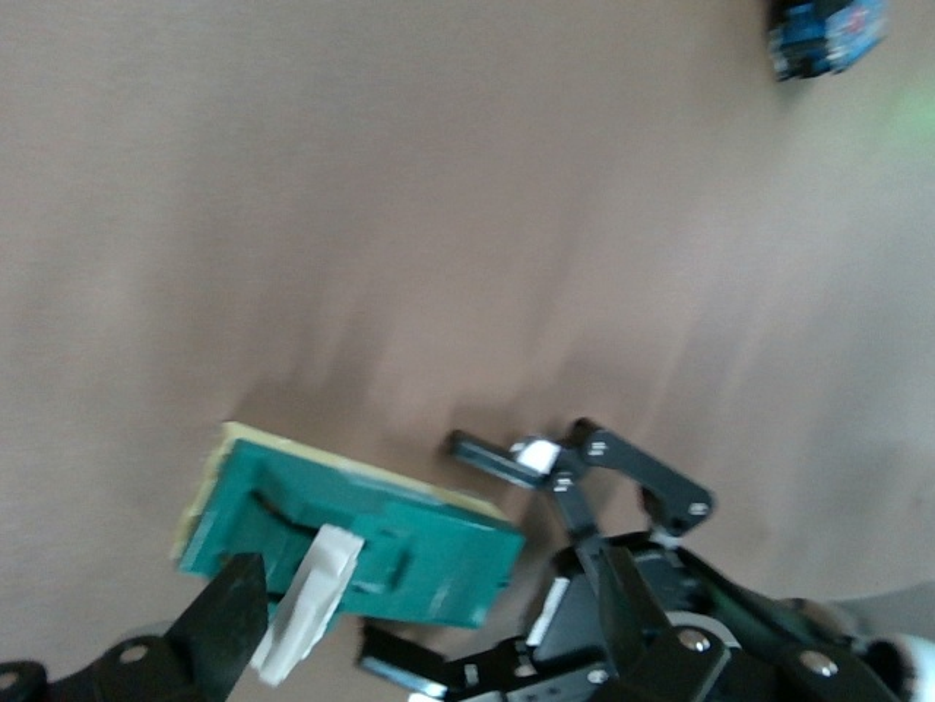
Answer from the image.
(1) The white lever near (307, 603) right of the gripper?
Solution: no
